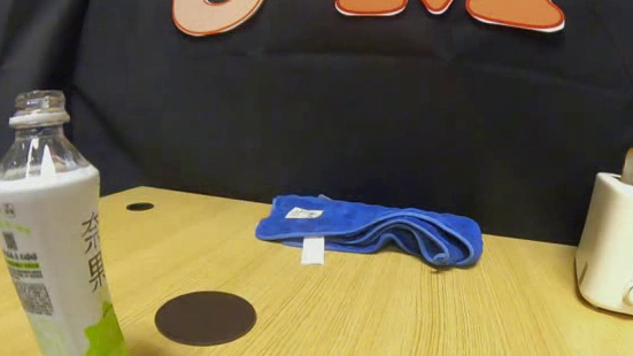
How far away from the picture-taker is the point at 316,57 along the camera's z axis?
2.028ft

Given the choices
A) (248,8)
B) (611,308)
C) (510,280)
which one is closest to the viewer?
(611,308)

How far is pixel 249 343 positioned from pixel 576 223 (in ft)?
1.776

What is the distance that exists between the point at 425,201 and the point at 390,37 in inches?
12.56

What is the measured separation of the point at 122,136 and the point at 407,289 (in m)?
0.805

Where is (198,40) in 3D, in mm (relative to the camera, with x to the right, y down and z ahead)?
(-252, -340, 710)

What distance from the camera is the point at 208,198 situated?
758 mm

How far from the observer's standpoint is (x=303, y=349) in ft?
0.858

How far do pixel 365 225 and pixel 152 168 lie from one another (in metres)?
0.564

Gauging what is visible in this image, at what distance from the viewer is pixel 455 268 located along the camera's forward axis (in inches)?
17.29

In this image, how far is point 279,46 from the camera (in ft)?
2.092

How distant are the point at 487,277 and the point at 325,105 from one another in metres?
0.411

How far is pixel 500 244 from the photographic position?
527 mm

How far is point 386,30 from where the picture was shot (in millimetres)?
559

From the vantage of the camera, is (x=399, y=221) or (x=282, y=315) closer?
(x=282, y=315)

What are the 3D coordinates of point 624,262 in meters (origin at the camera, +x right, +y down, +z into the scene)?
(0.326, 0.088, 0.277)

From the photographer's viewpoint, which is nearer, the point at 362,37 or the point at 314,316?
the point at 314,316

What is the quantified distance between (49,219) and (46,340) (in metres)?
0.076

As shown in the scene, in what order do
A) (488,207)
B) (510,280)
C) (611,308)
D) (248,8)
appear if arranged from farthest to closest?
(248,8)
(488,207)
(510,280)
(611,308)

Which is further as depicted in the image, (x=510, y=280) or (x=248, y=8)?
(x=248, y=8)

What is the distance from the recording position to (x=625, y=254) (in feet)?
0.908

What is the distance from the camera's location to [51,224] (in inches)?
4.92

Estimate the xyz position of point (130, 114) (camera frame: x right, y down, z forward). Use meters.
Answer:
(-0.461, -0.192, 0.821)
